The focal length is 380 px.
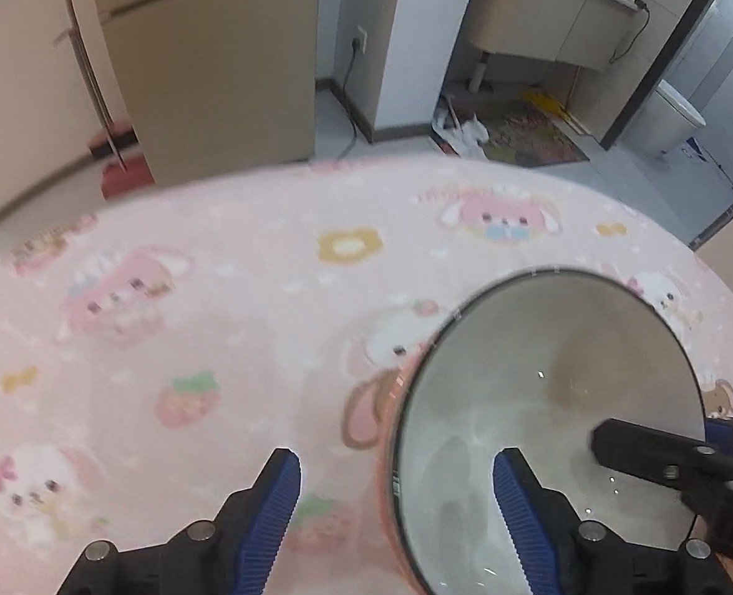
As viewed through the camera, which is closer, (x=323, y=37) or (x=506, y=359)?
(x=506, y=359)

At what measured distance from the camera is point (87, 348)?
0.167 metres

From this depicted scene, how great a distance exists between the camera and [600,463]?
0.390ft

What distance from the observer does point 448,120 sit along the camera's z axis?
1502 mm

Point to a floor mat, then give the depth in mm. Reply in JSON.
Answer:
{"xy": [523, 128], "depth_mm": 1578}

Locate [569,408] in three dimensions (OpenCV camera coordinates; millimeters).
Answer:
(83, 43, 135)

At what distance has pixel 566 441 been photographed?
134 mm

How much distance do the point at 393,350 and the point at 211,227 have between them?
0.128 metres

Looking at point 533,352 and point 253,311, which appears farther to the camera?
point 253,311

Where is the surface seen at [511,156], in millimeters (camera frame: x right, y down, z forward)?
(584, -604, 1441)

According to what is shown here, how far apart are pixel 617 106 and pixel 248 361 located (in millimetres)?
2097

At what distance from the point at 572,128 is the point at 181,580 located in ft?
7.221

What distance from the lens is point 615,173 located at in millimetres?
1551

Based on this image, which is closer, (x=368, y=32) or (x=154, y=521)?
(x=154, y=521)

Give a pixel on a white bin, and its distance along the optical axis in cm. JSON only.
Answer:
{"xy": [670, 116], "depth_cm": 146.9}

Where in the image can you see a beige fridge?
(211, 47)

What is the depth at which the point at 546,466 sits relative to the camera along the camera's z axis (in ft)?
0.440

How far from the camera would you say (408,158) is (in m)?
0.257

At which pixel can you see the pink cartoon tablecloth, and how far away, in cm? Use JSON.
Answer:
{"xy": [180, 340], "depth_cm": 17.5}

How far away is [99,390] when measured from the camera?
157mm

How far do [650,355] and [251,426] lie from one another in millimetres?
170
